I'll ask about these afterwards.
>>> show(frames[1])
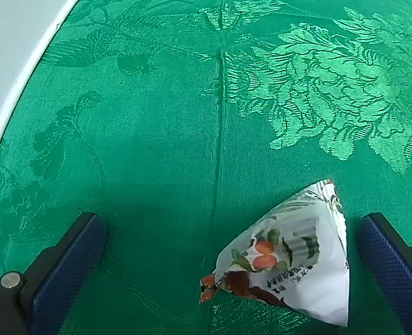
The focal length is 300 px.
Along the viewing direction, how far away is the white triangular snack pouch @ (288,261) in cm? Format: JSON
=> {"answer_cm": 8.6}
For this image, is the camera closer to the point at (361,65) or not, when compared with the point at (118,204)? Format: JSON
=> {"answer": false}
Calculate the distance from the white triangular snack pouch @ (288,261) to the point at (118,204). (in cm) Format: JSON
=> {"answer_cm": 7.5}
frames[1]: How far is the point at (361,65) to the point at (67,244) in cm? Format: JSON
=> {"answer_cm": 18.0}
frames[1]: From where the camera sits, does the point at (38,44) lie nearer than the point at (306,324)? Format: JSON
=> {"answer": false}
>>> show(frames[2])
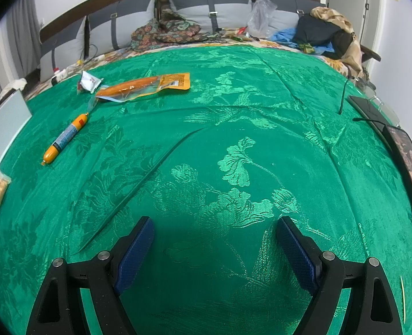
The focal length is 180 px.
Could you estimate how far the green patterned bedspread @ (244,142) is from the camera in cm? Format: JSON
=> {"answer_cm": 16.5}
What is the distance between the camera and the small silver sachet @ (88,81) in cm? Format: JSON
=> {"answer_cm": 27.2}
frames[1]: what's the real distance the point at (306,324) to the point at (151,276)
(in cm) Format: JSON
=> {"answer_cm": 6.2}
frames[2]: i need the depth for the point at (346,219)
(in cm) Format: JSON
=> {"answer_cm": 10.7}
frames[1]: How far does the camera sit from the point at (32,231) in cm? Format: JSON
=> {"answer_cm": 12.1}
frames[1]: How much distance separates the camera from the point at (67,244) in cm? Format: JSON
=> {"answer_cm": 9.0}
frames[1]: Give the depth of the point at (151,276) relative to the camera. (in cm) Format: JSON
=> {"answer_cm": 11.0}
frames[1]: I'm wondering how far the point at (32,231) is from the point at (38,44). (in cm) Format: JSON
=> {"answer_cm": 13.5}
